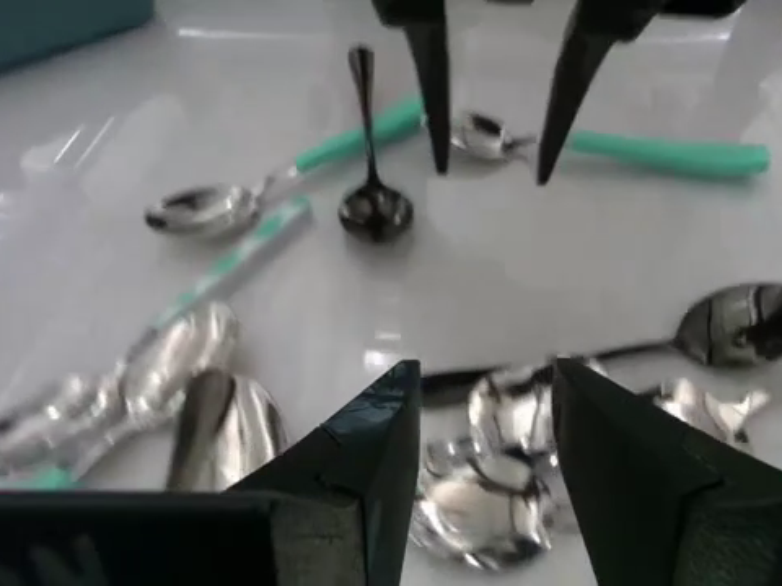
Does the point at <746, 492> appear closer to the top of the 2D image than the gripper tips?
No.

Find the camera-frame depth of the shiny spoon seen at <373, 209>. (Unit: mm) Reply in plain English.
In camera coordinates, the shiny spoon seen at <373, 209> has a depth of 267 millimetres.

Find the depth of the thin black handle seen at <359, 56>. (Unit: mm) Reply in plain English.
In camera coordinates, the thin black handle seen at <359, 56> has a depth of 351 millimetres.

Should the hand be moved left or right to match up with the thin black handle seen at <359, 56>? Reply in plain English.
To grasp the thin black handle seen at <359, 56>, the jaws have to slide left.

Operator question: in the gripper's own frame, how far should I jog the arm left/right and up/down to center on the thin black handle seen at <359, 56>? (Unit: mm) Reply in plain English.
To line the gripper up with the thin black handle seen at <359, 56> in its own frame, it should move 59 millimetres to the left and 88 millimetres up.

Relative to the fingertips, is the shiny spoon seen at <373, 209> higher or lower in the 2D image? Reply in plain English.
The shiny spoon seen at <373, 209> is higher in the 2D image.

